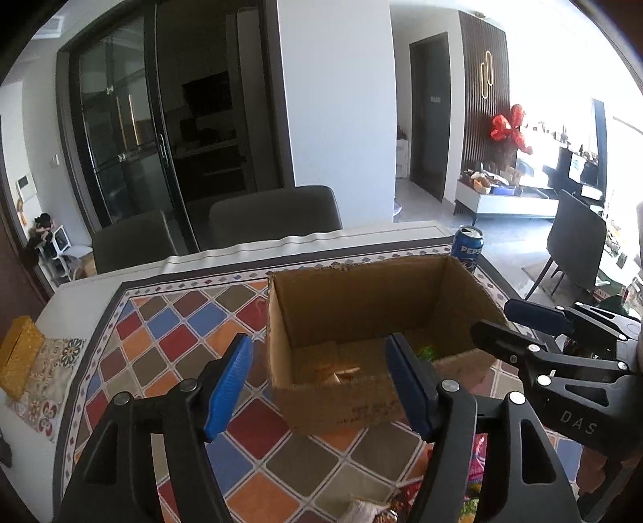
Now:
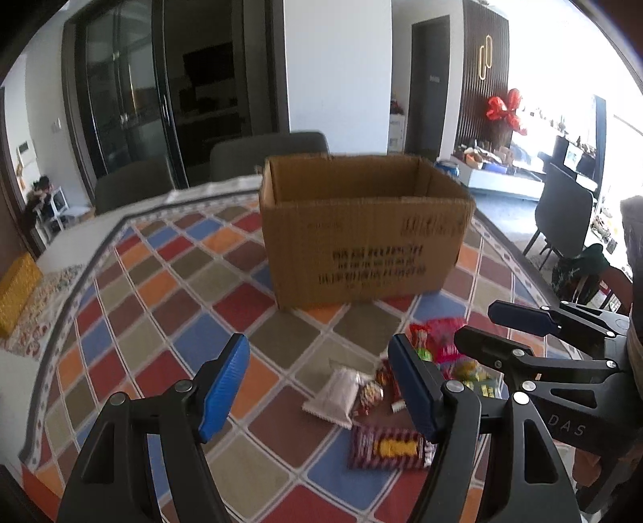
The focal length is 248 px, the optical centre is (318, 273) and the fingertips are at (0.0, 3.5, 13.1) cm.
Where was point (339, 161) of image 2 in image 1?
[354, 271]
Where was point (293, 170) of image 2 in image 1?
[302, 286]
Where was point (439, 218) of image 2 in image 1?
[468, 366]
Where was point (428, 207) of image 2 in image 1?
[457, 362]
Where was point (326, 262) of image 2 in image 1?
[344, 412]
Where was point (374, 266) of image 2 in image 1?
[395, 407]
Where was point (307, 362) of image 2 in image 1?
[326, 488]
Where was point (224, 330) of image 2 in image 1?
[241, 454]
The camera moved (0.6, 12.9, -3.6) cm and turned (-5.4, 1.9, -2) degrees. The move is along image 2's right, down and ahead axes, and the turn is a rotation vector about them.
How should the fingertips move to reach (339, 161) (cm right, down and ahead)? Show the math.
In image 1: (354, 271)
Lens distortion: too large to triangulate
Depth by eye ~ 31.9 cm
Right of the camera ~ 2.9 cm
Down from the camera ~ -15.6 cm
Offset = (right, down, depth) - fingertips = (2.9, -15.6, 31.9) - (0.0, 3.5, 13.1) = (2.9, -19.1, 18.8) cm
Between the fingers? no
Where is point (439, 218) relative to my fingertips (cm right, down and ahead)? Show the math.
In image 1: (468, 366)
Lens distortion: too large to triangulate
Depth by eye ~ 22.9 cm
Right of the camera ~ 12.4 cm
Down from the camera ~ -5.6 cm
Offset = (right, down, depth) - fingertips = (12.4, -5.6, 22.9) - (0.0, 3.5, 13.1) = (12.4, -9.1, 9.8) cm
Between the fingers? no
